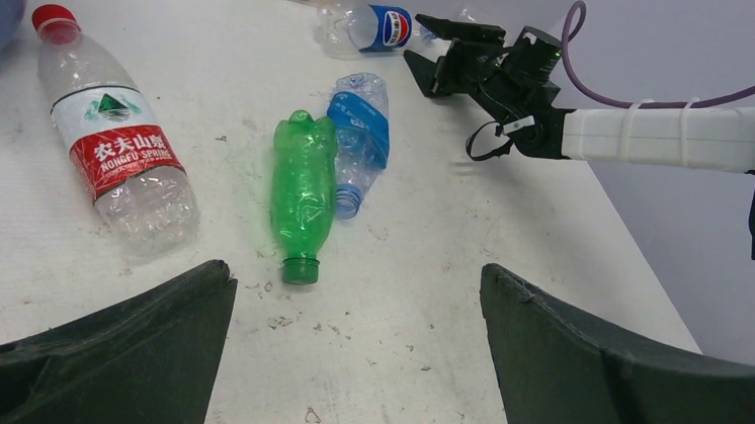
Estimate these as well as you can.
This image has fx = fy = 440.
[INFO] the red-labelled bottle at (129, 165) len: 23 cm
[INFO] the red-labelled bottle at (129, 165) breadth: 7 cm
[INFO] the green bottle at (304, 139) grasp width: 6 cm
[INFO] real length of the green bottle at (304, 139): 16 cm
